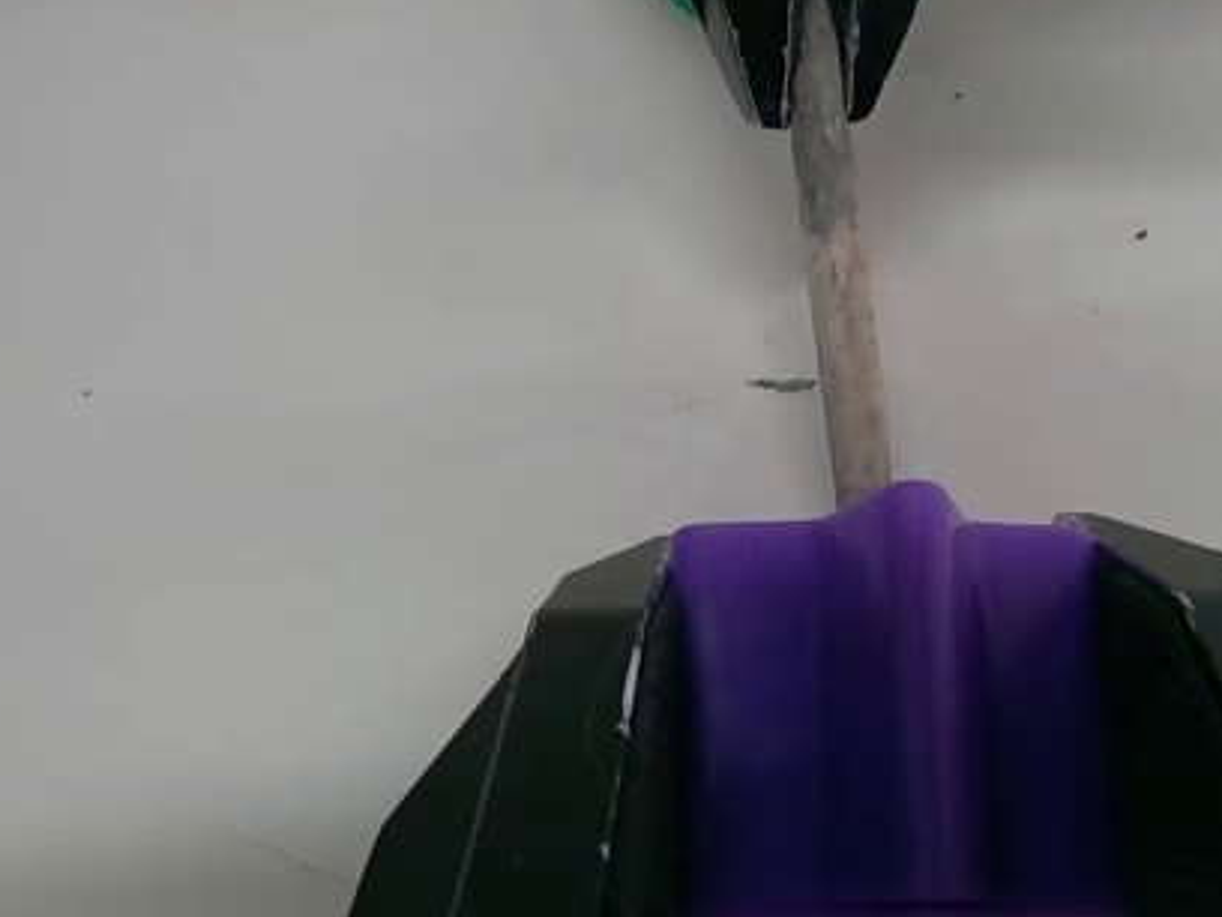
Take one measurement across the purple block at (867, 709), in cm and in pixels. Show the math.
True size ≈ 2.8 cm
Opposite edges: (691, 719), (1095, 698)
Size in the image = √((1095 - 691)² + (719 - 698)²) = 405 px
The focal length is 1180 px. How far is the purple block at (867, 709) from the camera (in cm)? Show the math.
Distance = focal length · true size / size in the image = 1180 · 2.8 / 405 = 8.2 cm
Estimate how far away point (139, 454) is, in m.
0.10
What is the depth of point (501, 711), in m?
0.07
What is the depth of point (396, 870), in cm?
6.2
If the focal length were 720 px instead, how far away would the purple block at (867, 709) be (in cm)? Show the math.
Distance = focal length · true size / size in the image = 720 · 2.8 / 405 = 5.0 cm
